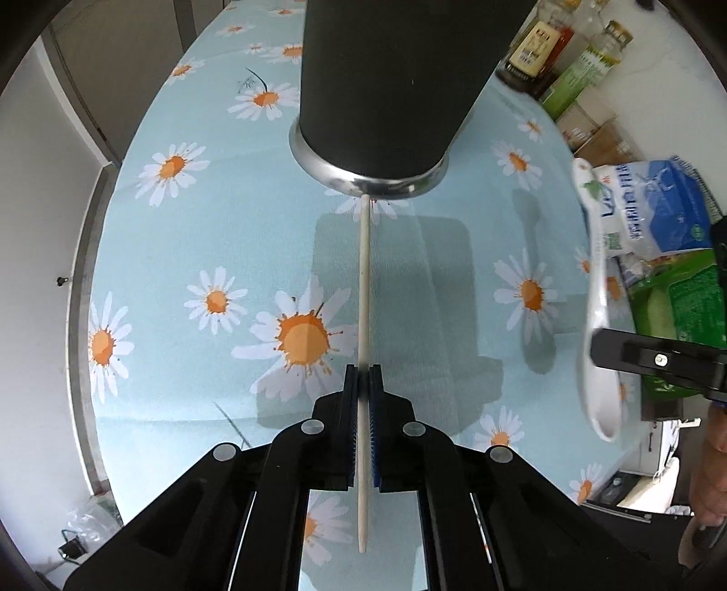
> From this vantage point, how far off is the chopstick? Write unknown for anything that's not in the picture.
It's roughly 152 mm from the lens.
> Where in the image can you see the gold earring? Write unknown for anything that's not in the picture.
unknown
